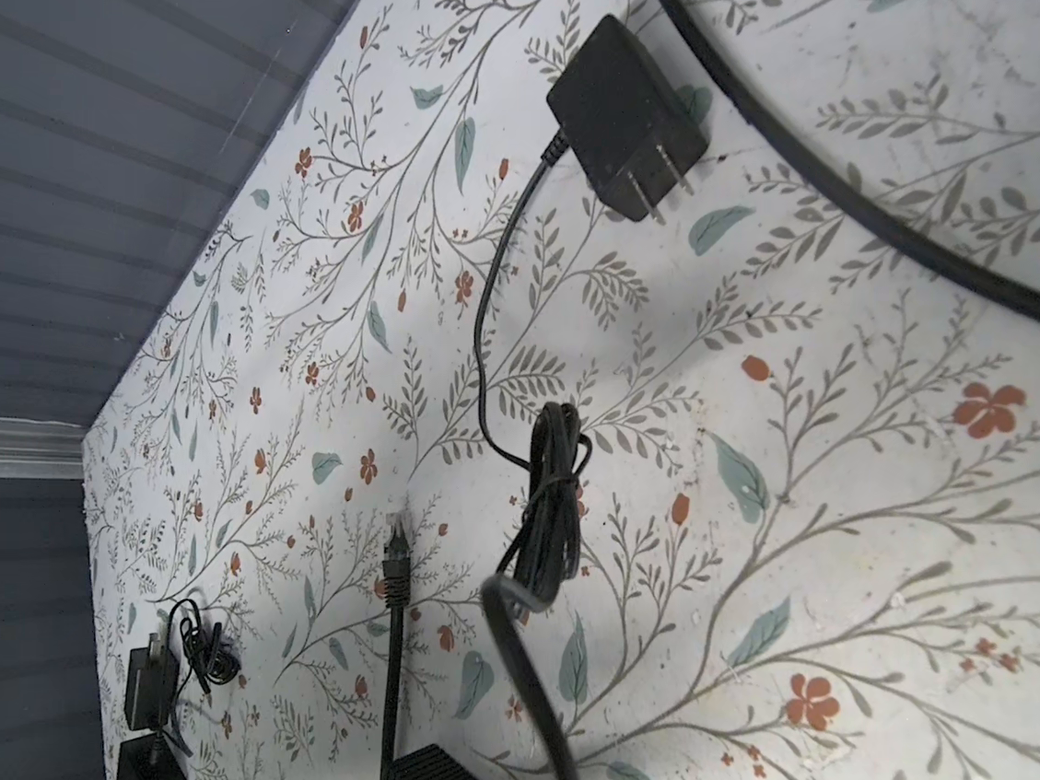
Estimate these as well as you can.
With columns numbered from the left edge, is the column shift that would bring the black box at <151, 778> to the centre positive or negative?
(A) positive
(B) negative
A
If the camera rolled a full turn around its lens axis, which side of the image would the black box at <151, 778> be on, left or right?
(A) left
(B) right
A
